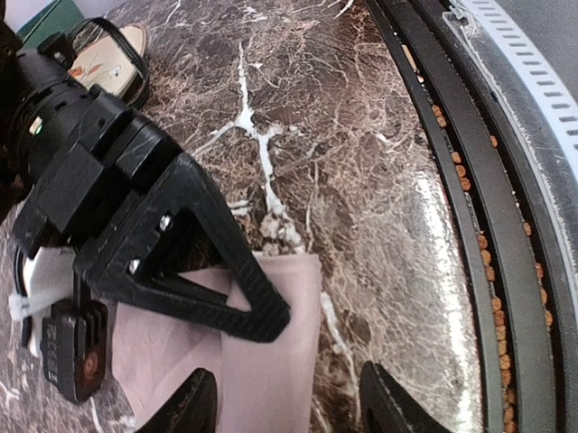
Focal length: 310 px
**Pick the nearer of the dusty-pink underwear at pixel 272,362 and the surface at 435,73.**
dusty-pink underwear at pixel 272,362

**Pick the nearer of the surface at 286,417 and the surface at 329,336.**
surface at 286,417

**Pick the nearer of the surface at 377,369 and the surface at 170,233.**
surface at 377,369

**What's the camera's distance to the surface at 304,388 (cm)? Just the number.**
12.1

**please estimate depth for the surface at 39,124
(Unit: cm) Just the number.**
10.4

**Find the real distance, not the image one, between the surface at 170,233 and the dusty-pink underwear at pixel 272,362. (Unit: cm) Just the number.**
6.8

**How far would I have to move to get from the surface at 304,388 to the surface at 377,369 in a straight line (cm)? Just the number.**
5.0

